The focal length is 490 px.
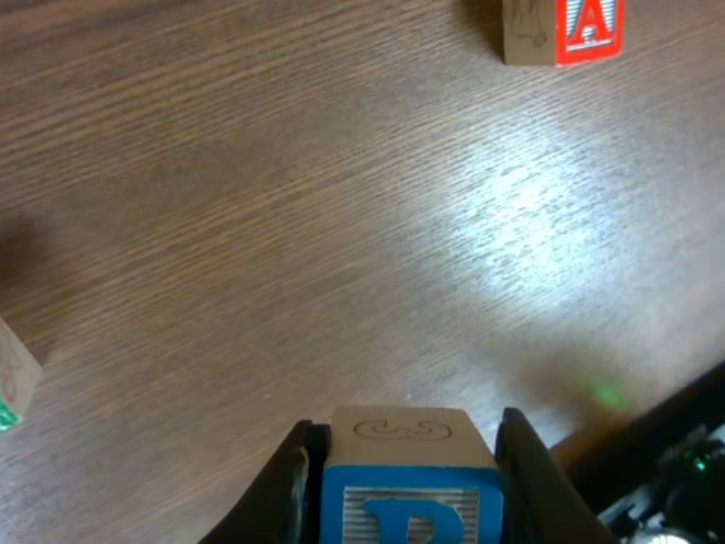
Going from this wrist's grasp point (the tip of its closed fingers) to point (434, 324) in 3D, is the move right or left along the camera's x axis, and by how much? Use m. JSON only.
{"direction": "right", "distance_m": 0.028}

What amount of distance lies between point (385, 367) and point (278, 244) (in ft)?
0.261

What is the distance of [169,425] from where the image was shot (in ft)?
0.658

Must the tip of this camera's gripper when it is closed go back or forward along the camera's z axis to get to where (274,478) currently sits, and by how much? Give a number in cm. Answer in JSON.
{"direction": "back", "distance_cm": 2.4}

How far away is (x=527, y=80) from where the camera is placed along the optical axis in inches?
7.80

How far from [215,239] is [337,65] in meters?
0.075

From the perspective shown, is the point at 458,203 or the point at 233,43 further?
the point at 458,203

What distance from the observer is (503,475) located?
0.265 feet

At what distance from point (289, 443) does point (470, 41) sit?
0.537 feet

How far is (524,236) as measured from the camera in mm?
227

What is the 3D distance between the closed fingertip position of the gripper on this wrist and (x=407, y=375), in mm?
140

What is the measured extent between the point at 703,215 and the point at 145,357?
0.959ft

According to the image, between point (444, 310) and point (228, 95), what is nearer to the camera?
point (228, 95)

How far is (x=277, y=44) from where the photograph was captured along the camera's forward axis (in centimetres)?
16.3

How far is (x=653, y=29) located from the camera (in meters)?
0.209

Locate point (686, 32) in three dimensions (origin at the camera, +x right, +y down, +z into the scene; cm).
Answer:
(15.1, -11.2, 21.6)

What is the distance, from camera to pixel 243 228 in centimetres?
18.2

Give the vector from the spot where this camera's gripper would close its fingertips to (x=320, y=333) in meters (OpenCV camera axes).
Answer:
(-0.023, -0.008, 0.114)

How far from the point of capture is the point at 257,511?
63 mm

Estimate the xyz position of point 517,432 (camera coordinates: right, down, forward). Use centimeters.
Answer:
(2.6, 2.7, 8.1)

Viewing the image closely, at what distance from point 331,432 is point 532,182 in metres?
0.166

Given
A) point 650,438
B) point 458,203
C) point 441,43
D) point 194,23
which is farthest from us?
point 650,438

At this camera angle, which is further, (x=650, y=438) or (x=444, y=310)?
(x=650, y=438)

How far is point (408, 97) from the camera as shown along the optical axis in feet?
0.604

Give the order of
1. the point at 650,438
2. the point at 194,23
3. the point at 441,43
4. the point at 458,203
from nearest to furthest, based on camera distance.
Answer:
1. the point at 194,23
2. the point at 441,43
3. the point at 458,203
4. the point at 650,438

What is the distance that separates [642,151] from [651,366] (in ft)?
0.476

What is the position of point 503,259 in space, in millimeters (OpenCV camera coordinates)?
(67, -6, 228)
